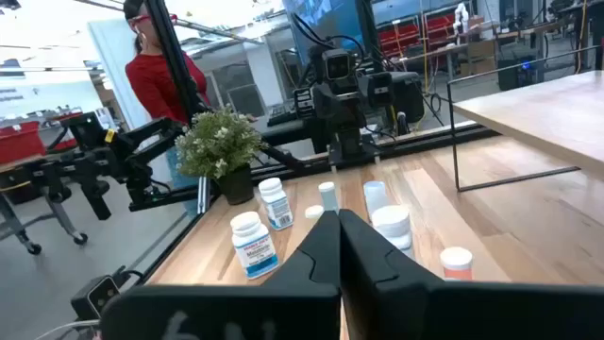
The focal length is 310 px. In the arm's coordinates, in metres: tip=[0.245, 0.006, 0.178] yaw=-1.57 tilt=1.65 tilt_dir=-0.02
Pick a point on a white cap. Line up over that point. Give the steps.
White cap: at (391, 221)
Spot straight below the gripper: below the picture
Error right in the picture ≈ 0.055 m
Error up in the picture ≈ 0.193 m
Picture right, in the arm's axes = (cos(yaw), sin(yaw)) = (cos(-1.57), sin(-1.57)) = (0.001, -1.000)
Picture up, in the arm's axes = (-sin(yaw), cos(yaw)) = (1.000, 0.001)
Move = error right × picture right + error up × picture up = 0.055 × (0.001, -1.000) + 0.193 × (1.000, 0.001) = (0.193, -0.055) m
New position = tip + move = (0.245, 0.006) + (0.193, -0.055) = (0.438, -0.049) m
Length of the move = √(0.193² + (-0.055)²) = 0.201 m
Lined up already (within 0.02 m)? 0.201 ≥ 0.02, so no
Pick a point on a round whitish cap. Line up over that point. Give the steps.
Round whitish cap: at (456, 256)
Spot straight below the gripper: below the picture
Error right in the picture ≈ 0.098 m
Error up in the picture ≈ 0.147 m
Picture right, in the arm's axes = (cos(yaw), sin(yaw)) = (cos(-1.57), sin(-1.57)) = (0.001, -1.000)
Picture up, in the arm's axes = (-sin(yaw), cos(yaw)) = (1.000, 0.001)
Move = error right × picture right + error up × picture up = 0.098 × (0.001, -1.000) + 0.147 × (1.000, 0.001) = (0.147, -0.098) m
New position = tip + move = (0.245, 0.006) + (0.147, -0.098) = (0.392, -0.092) m
Length of the move = √(0.147² + (-0.098)²) = 0.177 m
Lined up already (within 0.02 m)? 0.177 ≥ 0.02, so no
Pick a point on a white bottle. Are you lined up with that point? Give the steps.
White bottle: at (252, 242)
Spot straight below the gripper: below the picture
Error right in the picture ≈ -0.116 m
Error up in the picture ≈ 0.270 m
Picture right, in the arm's axes = (cos(yaw), sin(yaw)) = (cos(-1.57), sin(-1.57)) = (0.001, -1.000)
Picture up, in the arm's axes = (-sin(yaw), cos(yaw)) = (1.000, 0.001)
Move = error right × picture right + error up × picture up = -0.116 × (0.001, -1.000) + 0.270 × (1.000, 0.001) = (0.270, 0.116) m
New position = tip + move = (0.245, 0.006) + (0.270, 0.116) = (0.515, 0.122) m
Length of the move = √(0.270² + 0.116²) = 0.294 m
Lined up (within 0.02 m)? 0.294 ≥ 0.02, so no
